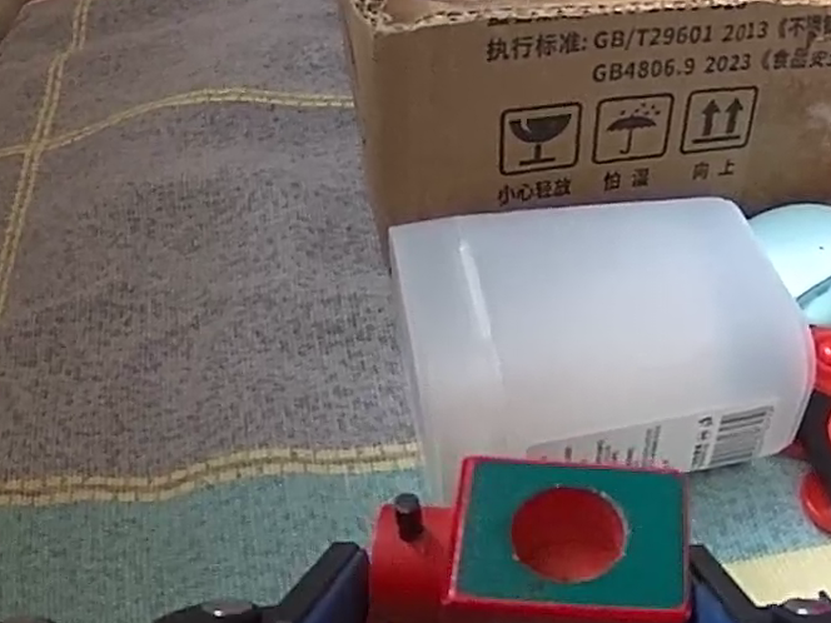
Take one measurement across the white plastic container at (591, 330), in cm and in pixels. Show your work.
Actual span ≈ 8.4 cm
Opposite edges: (407, 363), (804, 317)
Span in pixels = sqrt((804 - 407)^2 + (363 - 317)^2) = 400 px
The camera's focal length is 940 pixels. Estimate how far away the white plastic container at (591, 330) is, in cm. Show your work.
Depth = focal length * actual span / span in pixels = 940 * 8.4 / 400 = 19.7 cm
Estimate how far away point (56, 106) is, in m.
0.316
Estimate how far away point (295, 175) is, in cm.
27.9
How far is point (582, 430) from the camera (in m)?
0.184
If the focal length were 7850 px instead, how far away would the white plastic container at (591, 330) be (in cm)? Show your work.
Depth = focal length * actual span / span in pixels = 7850 * 8.4 / 400 = 164.8 cm
